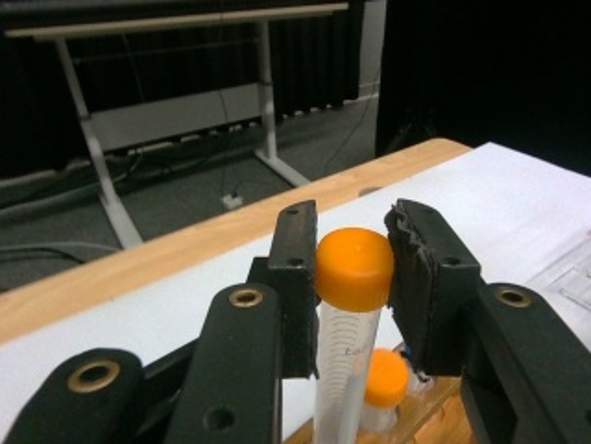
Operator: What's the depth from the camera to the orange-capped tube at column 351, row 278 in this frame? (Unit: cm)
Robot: 8.4
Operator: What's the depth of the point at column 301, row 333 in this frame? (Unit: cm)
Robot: 7.9
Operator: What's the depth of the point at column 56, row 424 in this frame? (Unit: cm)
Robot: 5.1
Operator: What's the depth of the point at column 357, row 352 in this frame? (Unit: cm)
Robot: 9.9
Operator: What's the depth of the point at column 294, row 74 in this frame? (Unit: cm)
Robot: 234.2
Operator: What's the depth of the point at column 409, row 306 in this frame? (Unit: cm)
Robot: 8.4
